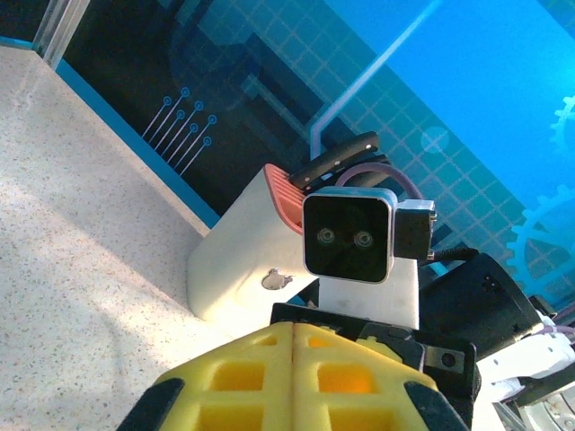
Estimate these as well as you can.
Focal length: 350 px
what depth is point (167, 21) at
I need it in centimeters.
63.9 centimeters
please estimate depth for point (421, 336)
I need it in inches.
6.5 inches
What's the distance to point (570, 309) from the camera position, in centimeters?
59.2 centimeters
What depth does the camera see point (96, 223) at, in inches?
18.7 inches
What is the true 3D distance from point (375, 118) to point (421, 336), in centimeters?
48.8 centimeters
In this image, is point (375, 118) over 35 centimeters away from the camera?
yes
